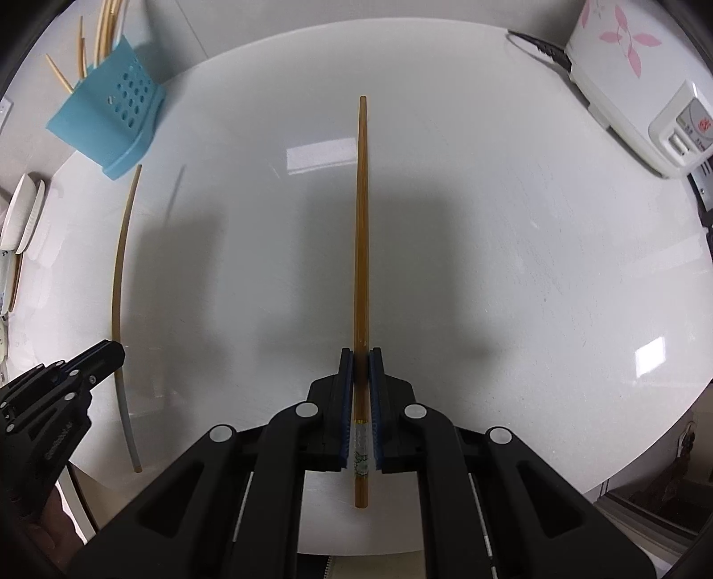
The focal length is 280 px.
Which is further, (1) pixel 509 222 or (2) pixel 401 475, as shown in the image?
(1) pixel 509 222

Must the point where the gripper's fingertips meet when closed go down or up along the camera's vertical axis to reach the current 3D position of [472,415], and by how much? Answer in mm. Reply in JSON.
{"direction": "down", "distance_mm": 33}

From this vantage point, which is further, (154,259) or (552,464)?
(154,259)

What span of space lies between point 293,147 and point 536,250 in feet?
0.597

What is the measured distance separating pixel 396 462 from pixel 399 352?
0.084 meters

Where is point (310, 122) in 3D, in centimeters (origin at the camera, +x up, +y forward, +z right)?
(13.0, 18.2, -4.1)

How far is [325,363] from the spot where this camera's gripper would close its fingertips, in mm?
27

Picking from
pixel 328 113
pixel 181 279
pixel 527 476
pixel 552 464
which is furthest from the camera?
pixel 328 113

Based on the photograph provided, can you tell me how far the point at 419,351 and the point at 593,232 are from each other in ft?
0.532

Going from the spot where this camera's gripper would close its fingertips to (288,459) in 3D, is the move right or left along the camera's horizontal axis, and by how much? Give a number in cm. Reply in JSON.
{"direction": "left", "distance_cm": 1.9}

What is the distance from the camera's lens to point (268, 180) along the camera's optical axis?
17.2 cm

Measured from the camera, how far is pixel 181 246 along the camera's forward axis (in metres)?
0.167

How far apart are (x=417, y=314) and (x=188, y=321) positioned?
0.478 feet

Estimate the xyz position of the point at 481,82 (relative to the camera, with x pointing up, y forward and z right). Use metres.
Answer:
(0.196, 0.185, 0.111)

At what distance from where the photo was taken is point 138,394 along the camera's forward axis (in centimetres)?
14.6

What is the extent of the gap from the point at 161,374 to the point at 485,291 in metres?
0.220

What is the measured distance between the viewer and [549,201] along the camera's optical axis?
157 mm

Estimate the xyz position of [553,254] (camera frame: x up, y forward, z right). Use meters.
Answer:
(0.024, 0.149, 0.125)

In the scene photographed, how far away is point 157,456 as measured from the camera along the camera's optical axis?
0.135 m

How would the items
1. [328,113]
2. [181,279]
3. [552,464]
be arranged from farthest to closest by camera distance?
[328,113]
[181,279]
[552,464]

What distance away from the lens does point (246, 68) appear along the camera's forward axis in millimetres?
212

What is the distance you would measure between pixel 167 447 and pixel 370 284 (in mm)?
187

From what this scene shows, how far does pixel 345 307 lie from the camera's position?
0.494ft

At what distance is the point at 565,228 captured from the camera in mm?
152

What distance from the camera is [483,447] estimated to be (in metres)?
0.062

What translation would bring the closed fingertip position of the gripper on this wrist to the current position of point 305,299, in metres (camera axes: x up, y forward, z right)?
(0.031, 0.024, -0.034)

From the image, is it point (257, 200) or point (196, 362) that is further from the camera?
point (257, 200)
